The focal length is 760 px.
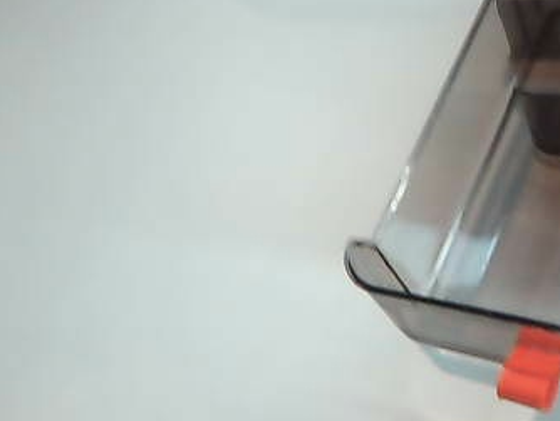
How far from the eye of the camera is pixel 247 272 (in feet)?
1.314

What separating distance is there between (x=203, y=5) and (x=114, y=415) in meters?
0.325

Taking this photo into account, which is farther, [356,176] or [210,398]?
[356,176]

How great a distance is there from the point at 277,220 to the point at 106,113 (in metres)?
0.204

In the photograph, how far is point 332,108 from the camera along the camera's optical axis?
17.62 inches

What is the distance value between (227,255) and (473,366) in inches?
6.27

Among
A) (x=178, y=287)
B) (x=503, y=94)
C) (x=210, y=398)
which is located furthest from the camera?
(x=178, y=287)

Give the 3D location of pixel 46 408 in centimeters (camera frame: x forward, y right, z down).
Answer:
(41.0, -12.3, 10.5)

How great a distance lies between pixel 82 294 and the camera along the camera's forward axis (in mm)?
452

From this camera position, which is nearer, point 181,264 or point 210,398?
point 210,398

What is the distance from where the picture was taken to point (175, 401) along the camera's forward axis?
1.215ft

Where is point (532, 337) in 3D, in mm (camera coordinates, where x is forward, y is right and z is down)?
(208, 71, 36)

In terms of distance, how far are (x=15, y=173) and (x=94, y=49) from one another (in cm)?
12.3

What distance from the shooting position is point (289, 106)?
0.468 meters

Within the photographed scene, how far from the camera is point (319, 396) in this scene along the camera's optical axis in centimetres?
33.2

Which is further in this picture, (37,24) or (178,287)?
(37,24)

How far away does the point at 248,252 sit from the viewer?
0.409 meters

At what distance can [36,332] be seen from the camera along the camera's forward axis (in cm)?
45.2

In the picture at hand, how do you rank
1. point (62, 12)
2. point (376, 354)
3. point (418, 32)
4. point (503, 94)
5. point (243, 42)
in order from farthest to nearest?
point (62, 12), point (243, 42), point (418, 32), point (376, 354), point (503, 94)

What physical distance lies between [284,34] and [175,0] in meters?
0.135

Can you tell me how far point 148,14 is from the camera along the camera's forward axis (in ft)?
2.037

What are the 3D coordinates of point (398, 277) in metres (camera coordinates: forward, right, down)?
(0.255, 0.040, 0.023)

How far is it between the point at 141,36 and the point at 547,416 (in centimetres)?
43.9
